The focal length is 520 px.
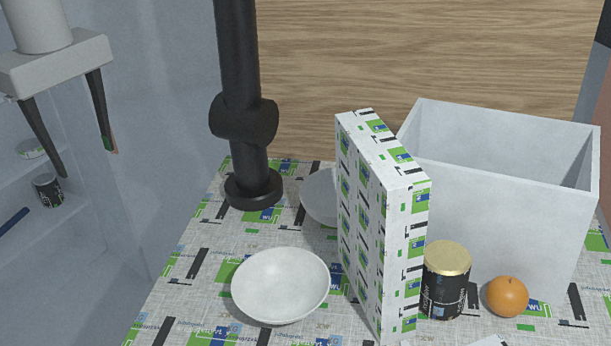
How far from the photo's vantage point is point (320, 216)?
949mm

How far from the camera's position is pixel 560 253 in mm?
766

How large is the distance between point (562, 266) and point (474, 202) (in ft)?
0.531

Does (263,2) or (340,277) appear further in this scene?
(263,2)

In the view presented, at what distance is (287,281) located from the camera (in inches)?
35.13

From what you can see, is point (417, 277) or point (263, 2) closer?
point (417, 277)

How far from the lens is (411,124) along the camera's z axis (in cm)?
88.7

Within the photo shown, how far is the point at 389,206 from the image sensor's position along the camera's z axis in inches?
24.62

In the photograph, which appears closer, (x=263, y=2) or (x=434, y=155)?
(x=434, y=155)

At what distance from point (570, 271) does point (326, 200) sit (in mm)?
463

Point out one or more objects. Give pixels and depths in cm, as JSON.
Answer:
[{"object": "bowl", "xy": [280, 284], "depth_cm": 88.7}, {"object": "can", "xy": [444, 280], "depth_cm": 75.5}, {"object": "box", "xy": [380, 222], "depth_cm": 65.8}]

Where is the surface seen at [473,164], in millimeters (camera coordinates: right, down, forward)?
(313, -16, 964)

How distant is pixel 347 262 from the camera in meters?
0.873

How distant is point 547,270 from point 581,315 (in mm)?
95

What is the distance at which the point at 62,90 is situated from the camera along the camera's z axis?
1.581 meters

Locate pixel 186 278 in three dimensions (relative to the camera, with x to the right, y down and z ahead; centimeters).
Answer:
(-20.8, 18.5, 91.7)

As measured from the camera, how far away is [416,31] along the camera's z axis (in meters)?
1.153

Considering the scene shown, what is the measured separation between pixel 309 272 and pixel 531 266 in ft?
1.159
